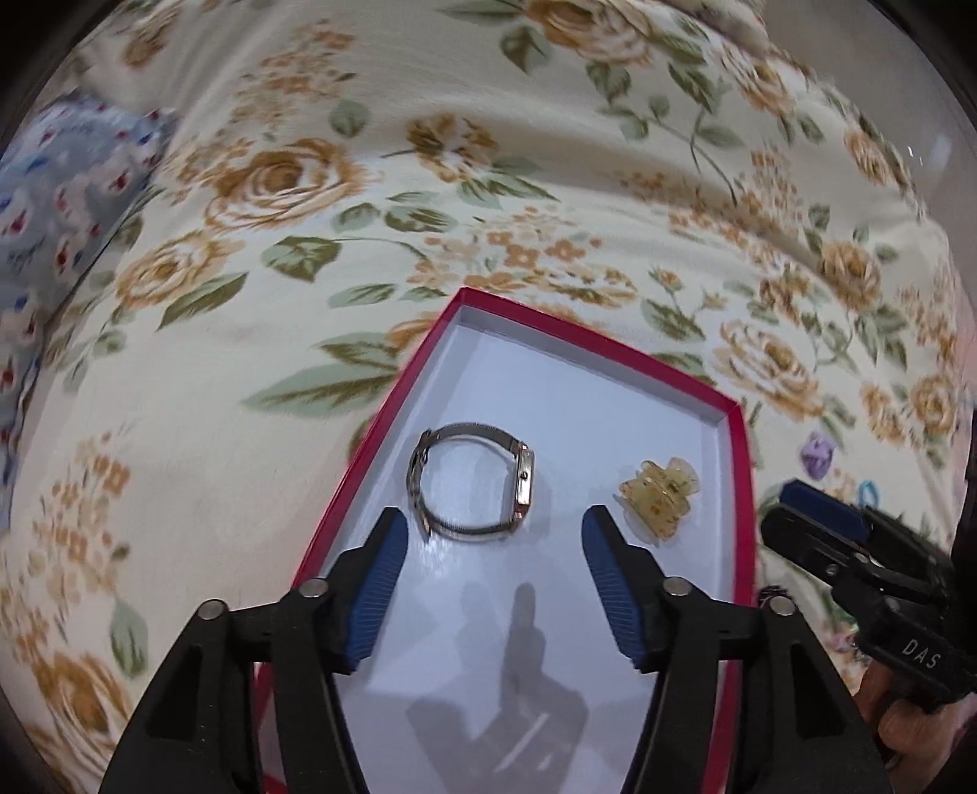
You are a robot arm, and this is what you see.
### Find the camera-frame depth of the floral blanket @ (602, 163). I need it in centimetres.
35.5cm

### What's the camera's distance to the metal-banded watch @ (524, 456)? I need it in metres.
0.174m

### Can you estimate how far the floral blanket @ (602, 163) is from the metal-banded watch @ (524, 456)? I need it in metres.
0.380m

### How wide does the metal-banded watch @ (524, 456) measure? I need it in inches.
2.3in

